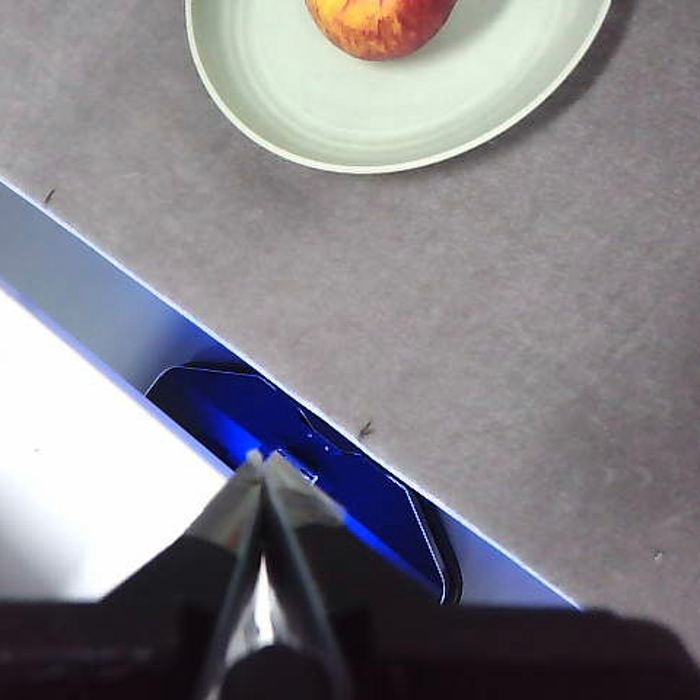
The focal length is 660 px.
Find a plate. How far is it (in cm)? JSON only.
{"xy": [371, 115], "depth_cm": 32.2}
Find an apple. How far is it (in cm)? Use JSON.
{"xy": [376, 22], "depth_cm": 28.0}
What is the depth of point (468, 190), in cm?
30.7
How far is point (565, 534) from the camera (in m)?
0.28
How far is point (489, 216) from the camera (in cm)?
30.3
